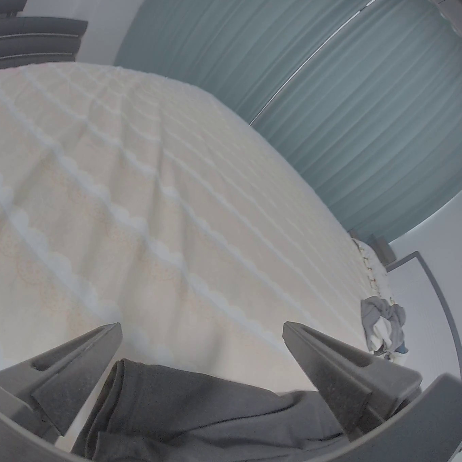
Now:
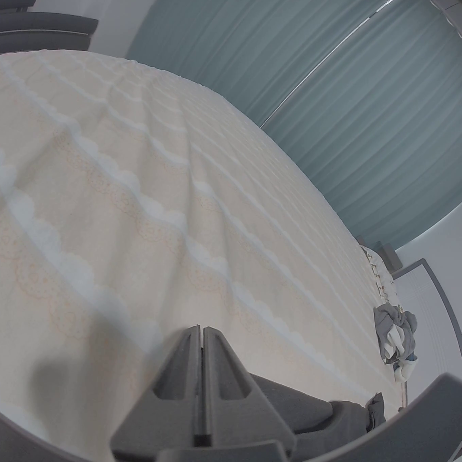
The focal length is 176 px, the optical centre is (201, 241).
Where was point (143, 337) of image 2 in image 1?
[106, 313]
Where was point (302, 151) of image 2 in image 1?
[293, 145]
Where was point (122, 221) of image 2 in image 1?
[94, 226]
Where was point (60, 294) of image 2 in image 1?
[48, 281]
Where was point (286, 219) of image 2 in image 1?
[260, 215]
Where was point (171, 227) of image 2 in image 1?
[135, 229]
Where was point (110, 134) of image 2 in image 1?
[88, 151]
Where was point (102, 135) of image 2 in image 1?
[81, 152]
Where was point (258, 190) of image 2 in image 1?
[231, 189]
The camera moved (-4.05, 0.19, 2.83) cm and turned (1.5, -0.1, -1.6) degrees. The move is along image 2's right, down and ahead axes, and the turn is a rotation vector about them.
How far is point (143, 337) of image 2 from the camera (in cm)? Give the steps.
Same point in image 1: (106, 313)
Lens distortion: too large to triangulate
Depth by eye ~ 8.6 cm
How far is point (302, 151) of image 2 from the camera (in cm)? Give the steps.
Same point in image 1: (293, 145)
Lens distortion: too large to triangulate
Depth by eye ~ 118.9 cm
